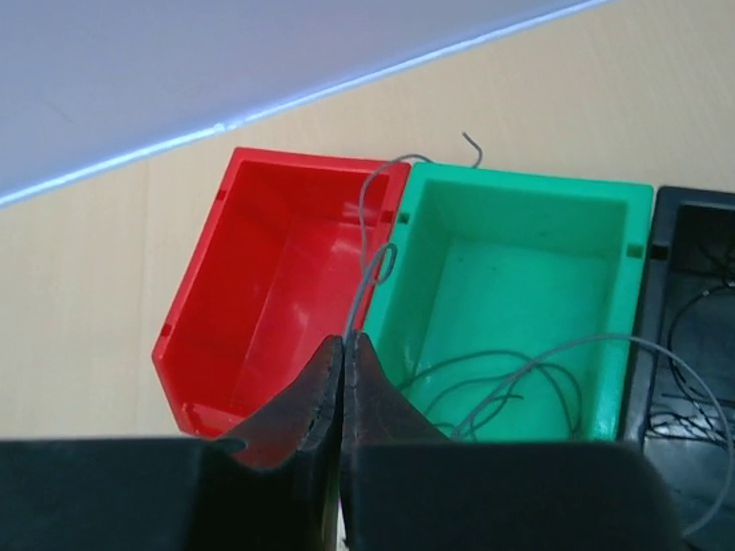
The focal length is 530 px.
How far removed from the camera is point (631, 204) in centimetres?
24.4

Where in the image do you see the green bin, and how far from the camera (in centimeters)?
(523, 249), 32.8 centimeters

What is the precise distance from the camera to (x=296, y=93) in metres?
0.44

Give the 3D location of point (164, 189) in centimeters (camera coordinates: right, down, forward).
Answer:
(-17.5, -7.4, 45.2)

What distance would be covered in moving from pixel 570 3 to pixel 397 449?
437 millimetres

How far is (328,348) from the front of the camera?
130 mm

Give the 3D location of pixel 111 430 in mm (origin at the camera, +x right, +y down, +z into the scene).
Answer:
(-189, 114, 384)

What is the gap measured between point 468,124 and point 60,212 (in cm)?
37.6

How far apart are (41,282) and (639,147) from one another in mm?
486

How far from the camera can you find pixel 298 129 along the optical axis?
0.43 m

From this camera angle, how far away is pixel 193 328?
1.034 ft

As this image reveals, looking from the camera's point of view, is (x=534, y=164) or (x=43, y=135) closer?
(x=534, y=164)

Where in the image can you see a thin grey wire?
[366,282]

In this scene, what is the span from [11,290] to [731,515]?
0.55 meters

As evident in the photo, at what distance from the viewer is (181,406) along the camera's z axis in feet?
1.03

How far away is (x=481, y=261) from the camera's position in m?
0.33

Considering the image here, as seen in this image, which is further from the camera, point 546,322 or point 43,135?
point 43,135

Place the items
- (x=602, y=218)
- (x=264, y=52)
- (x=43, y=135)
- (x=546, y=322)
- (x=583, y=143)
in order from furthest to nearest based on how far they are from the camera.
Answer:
(x=43, y=135) → (x=264, y=52) → (x=583, y=143) → (x=546, y=322) → (x=602, y=218)

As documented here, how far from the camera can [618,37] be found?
1.194 ft

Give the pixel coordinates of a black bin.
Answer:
(723, 316)
